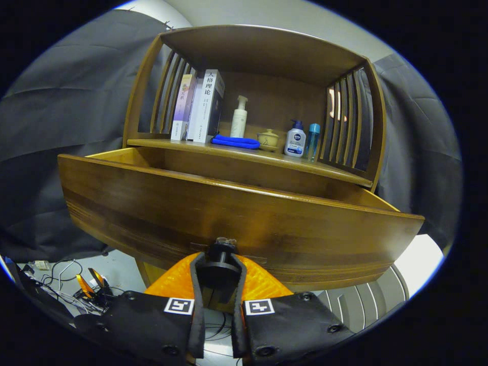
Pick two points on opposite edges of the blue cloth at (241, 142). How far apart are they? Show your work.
True size ≈ 13.5 cm
Opposite edges: (212, 139), (260, 145)
Apparent size = sqrt((260 - 212)^2 + (145 - 139)^2) = 48 px
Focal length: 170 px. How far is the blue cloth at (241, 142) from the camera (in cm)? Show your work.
Depth = focal length * true size / apparent size = 170 * 13.5 / 48 = 47.8 cm
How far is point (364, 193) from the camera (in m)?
0.223
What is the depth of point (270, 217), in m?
0.127
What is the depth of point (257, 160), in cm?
28.3
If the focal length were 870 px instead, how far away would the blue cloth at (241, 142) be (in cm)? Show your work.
Depth = focal length * true size / apparent size = 870 * 13.5 / 48 = 244.7 cm
